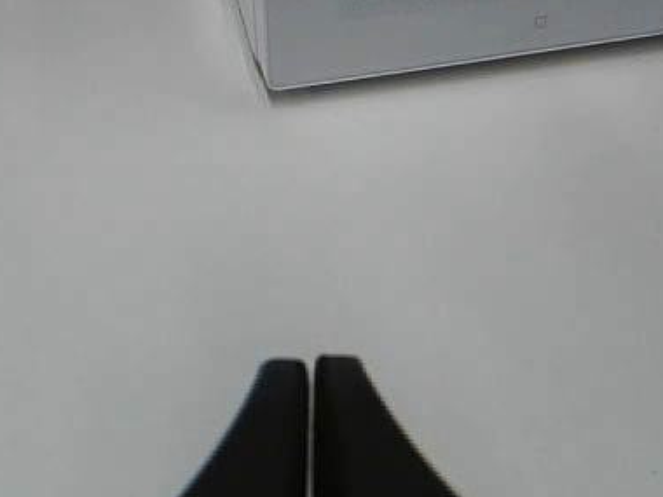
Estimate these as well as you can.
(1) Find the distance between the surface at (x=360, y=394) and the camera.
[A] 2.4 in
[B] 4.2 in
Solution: B
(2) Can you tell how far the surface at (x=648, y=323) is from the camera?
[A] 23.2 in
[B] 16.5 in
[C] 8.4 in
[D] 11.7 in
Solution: B
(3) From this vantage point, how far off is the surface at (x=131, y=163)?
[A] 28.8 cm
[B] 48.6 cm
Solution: B
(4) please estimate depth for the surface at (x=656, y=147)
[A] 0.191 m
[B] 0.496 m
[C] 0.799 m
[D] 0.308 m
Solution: B
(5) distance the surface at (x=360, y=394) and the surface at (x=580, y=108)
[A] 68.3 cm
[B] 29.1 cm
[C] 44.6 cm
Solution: C
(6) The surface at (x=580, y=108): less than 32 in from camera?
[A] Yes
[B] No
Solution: A
